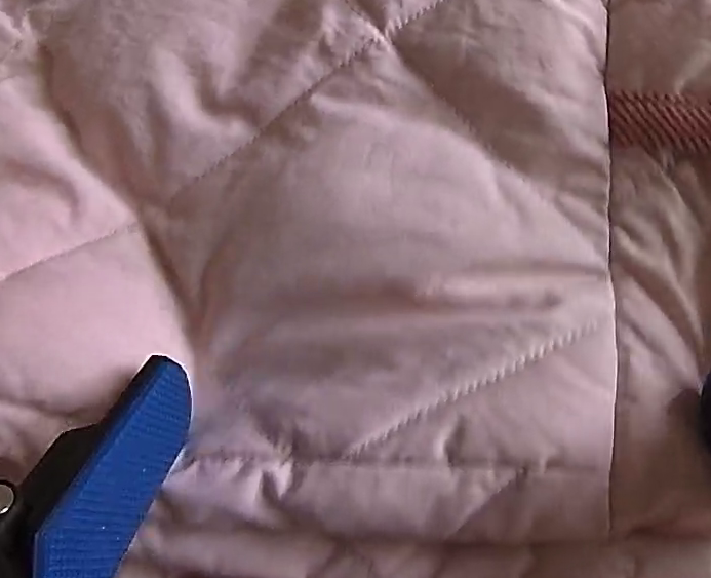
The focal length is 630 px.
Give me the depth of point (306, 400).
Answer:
roughly 0.102 metres
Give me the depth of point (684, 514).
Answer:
roughly 0.090 metres
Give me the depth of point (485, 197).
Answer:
roughly 0.105 metres
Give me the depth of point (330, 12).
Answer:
roughly 0.123 metres
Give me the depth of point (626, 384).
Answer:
roughly 0.094 metres
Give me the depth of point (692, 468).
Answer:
roughly 0.090 metres
